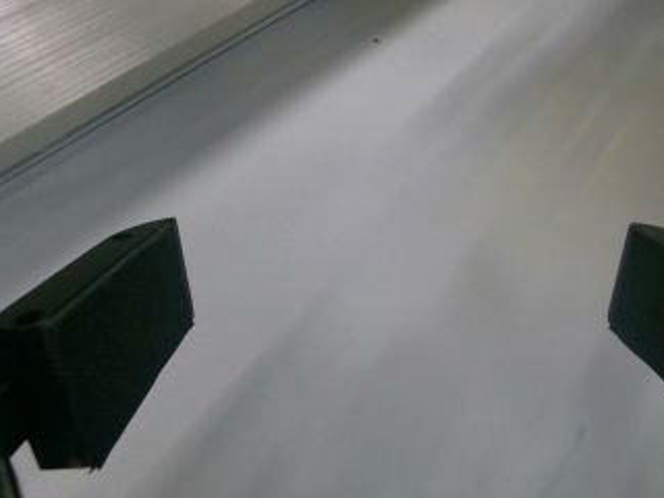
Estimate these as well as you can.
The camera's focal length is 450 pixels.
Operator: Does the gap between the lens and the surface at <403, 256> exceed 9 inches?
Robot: nope
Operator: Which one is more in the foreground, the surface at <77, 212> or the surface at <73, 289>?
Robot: The surface at <73, 289>, by the look of it.
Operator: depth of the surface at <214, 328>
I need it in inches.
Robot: About 5.3 inches from the camera.
